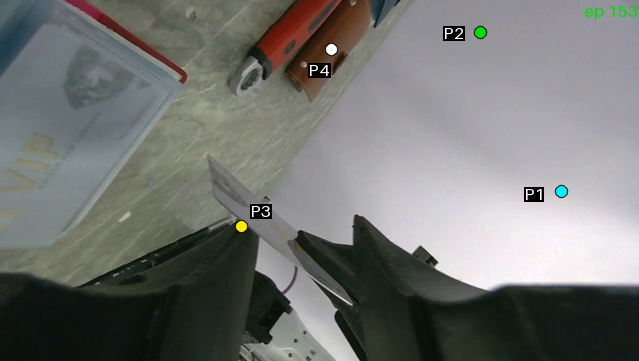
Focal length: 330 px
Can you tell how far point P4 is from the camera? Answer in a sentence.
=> The depth is 32.0 centimeters.
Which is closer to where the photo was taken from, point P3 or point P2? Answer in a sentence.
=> That's point P3.
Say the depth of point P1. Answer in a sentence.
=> Point P1 sits about 60.7 centimeters away.
